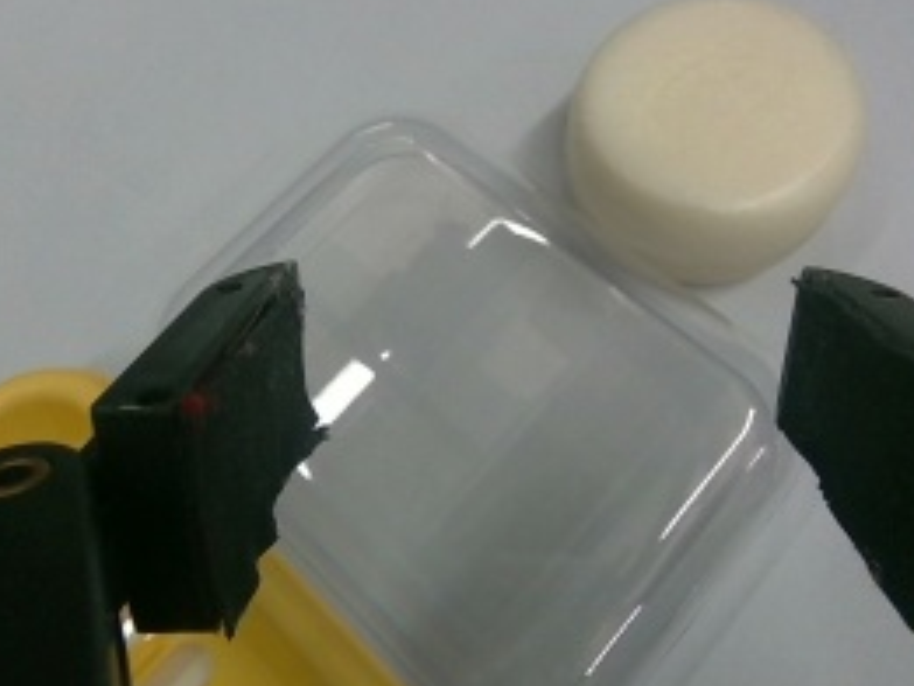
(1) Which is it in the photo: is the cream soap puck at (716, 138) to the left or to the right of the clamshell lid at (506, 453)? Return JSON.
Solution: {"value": "right"}
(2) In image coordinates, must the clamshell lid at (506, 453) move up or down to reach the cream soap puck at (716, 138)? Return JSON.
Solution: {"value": "up"}
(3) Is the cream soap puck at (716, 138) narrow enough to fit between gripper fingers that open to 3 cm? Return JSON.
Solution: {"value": false}
